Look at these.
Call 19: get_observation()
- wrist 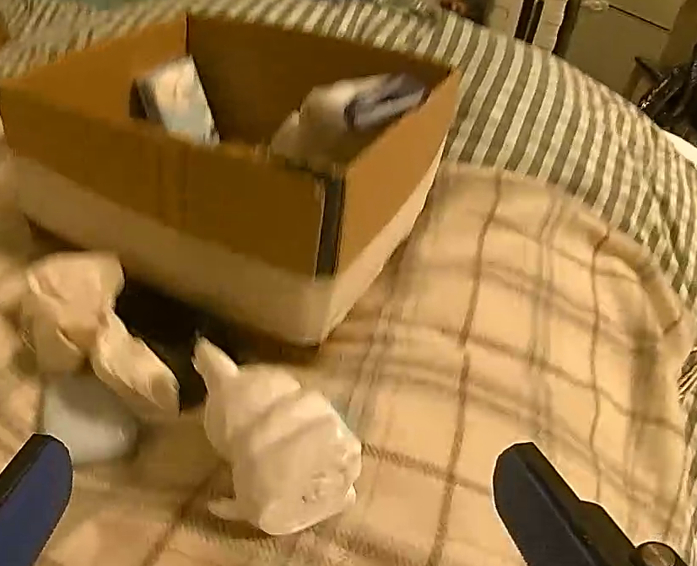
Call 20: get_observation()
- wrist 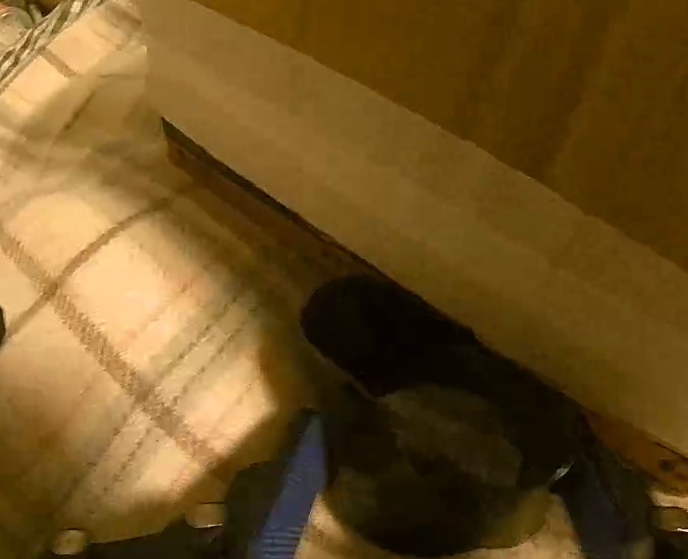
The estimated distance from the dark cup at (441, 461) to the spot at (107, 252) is 10.9cm.
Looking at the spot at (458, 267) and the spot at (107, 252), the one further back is the spot at (107, 252).
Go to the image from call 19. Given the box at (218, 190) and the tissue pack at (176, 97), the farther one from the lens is the tissue pack.
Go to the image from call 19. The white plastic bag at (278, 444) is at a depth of 16.1cm.
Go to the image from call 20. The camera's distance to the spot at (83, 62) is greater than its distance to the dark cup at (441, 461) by 14.6cm.
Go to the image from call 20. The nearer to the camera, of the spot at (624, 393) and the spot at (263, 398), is the spot at (624, 393).
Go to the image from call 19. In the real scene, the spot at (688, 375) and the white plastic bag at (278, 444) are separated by 35.6cm, point to point.
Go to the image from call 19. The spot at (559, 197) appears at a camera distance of 36.2cm.
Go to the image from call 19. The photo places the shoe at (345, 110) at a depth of 23.0cm.
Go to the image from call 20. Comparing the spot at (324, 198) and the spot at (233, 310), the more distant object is the spot at (233, 310).
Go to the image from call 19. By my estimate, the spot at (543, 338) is 29.4cm from the camera.
